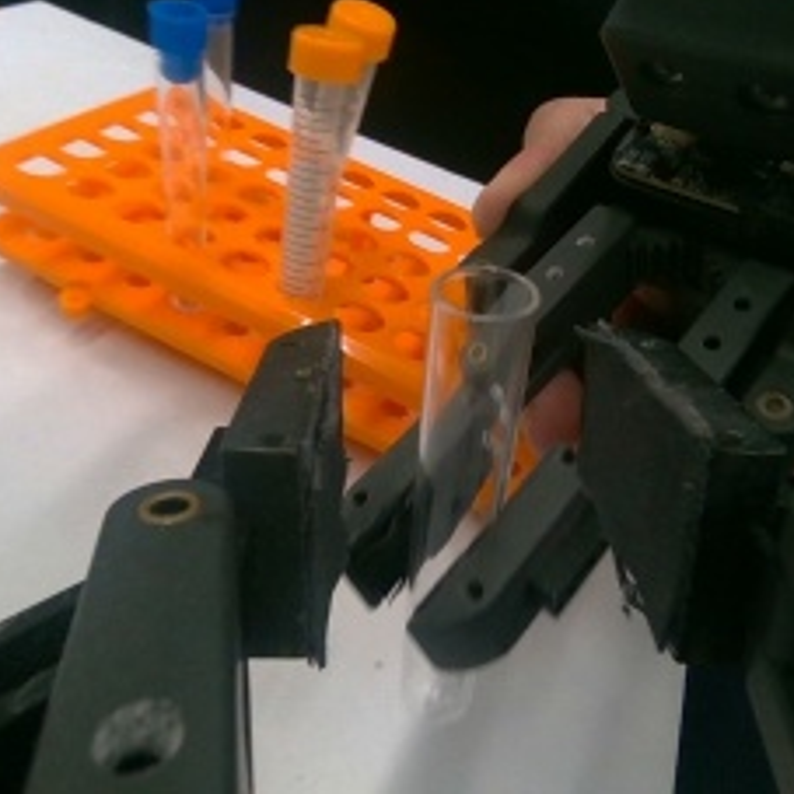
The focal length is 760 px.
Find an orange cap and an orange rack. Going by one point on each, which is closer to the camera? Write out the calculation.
Orange cap: at (330, 57), depth ~ 21.3 cm
Orange rack: at (71, 176), depth ~ 28.0 cm
Compare the depths: 21.3 < 28.0
Closer: orange cap
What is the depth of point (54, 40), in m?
0.48
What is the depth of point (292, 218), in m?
0.24
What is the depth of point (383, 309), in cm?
26.5
